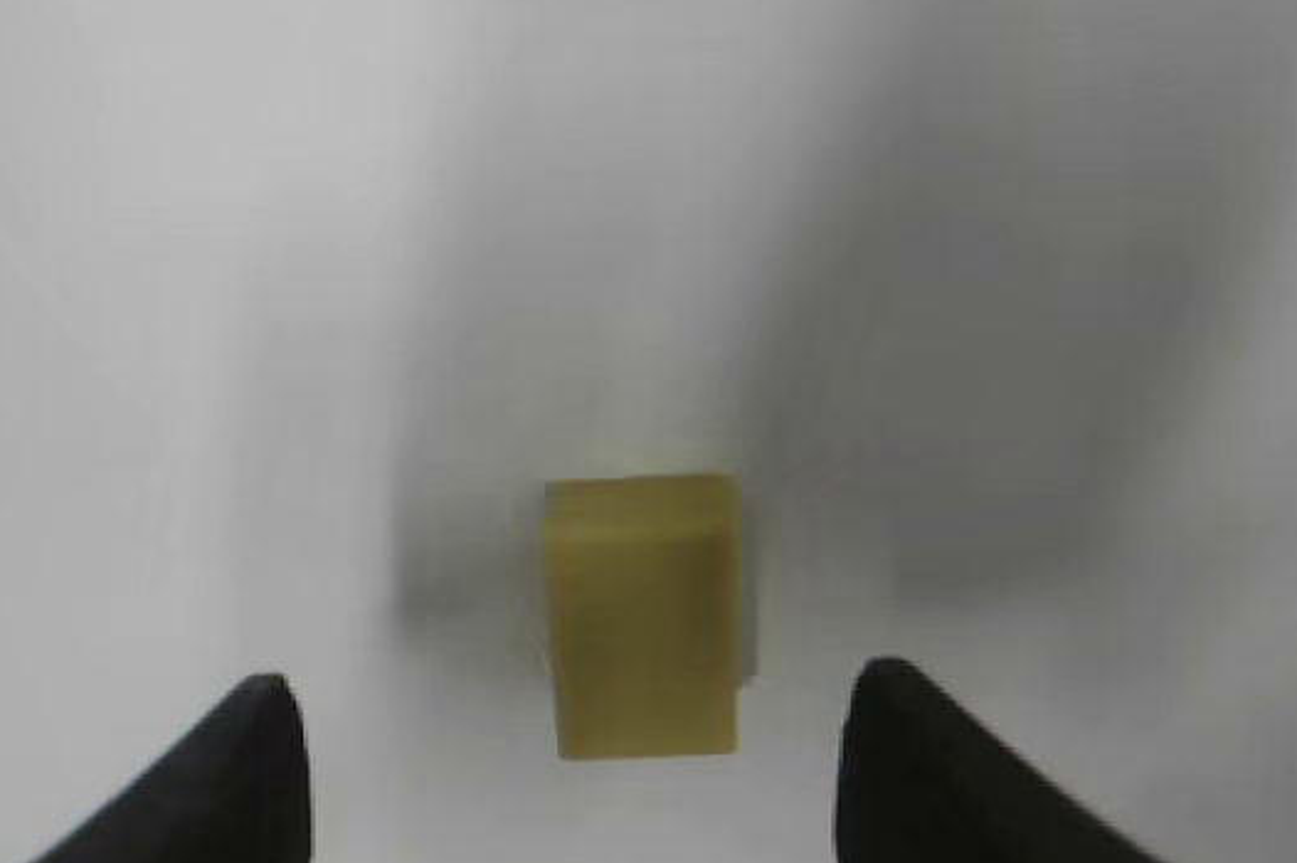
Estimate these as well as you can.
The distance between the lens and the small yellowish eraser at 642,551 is 5 in.
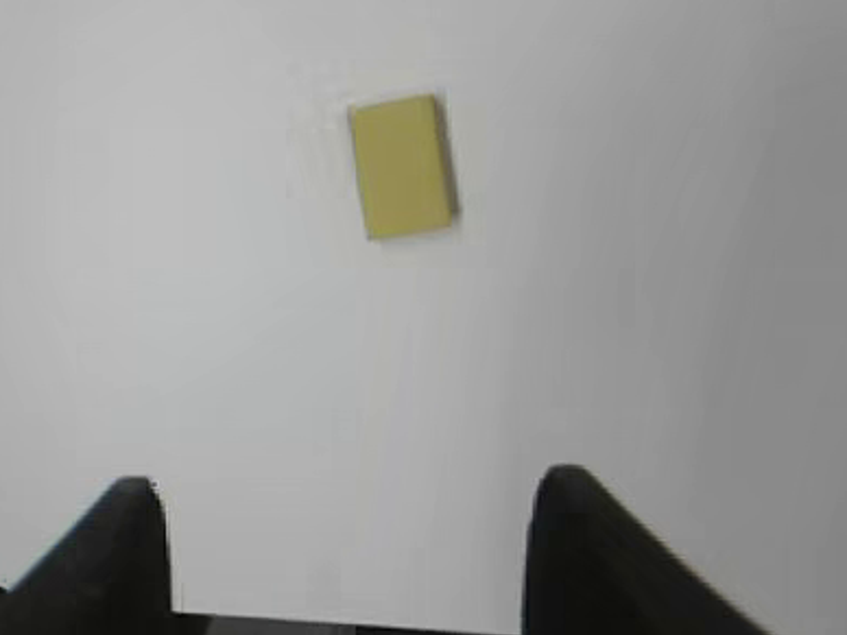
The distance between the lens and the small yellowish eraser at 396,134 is 10 in.
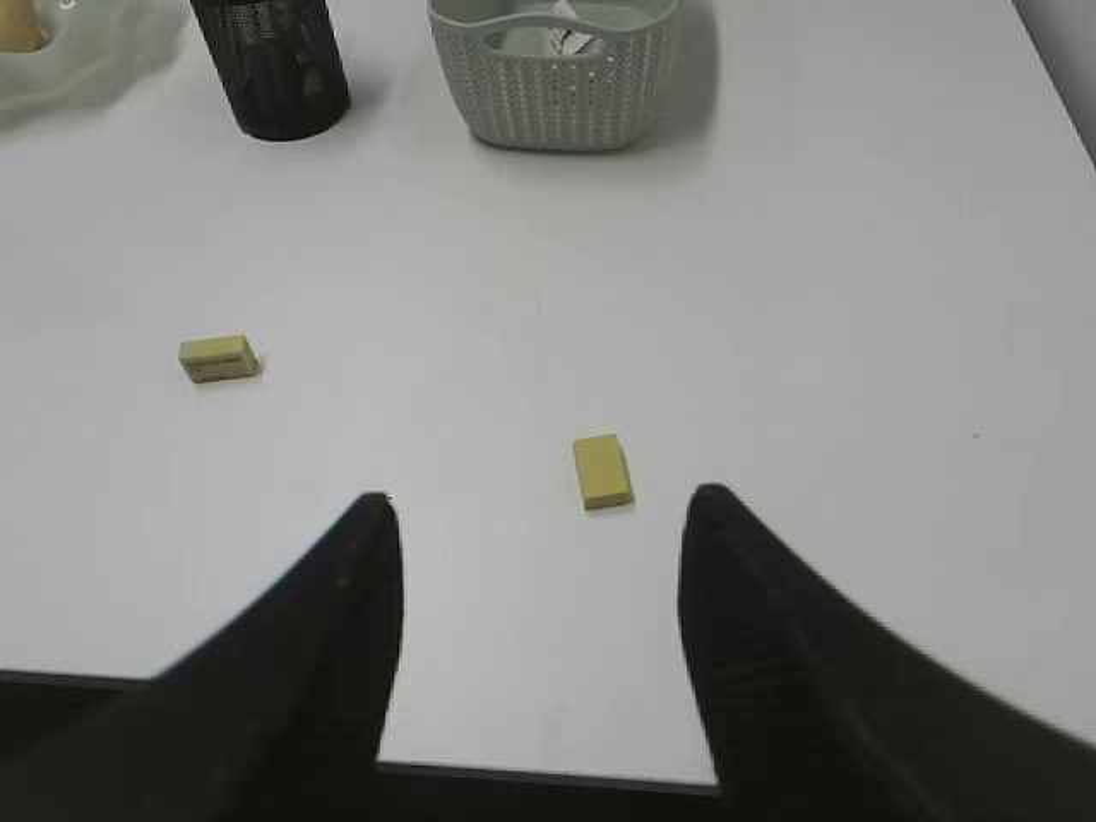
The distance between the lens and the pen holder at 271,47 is 20 in.
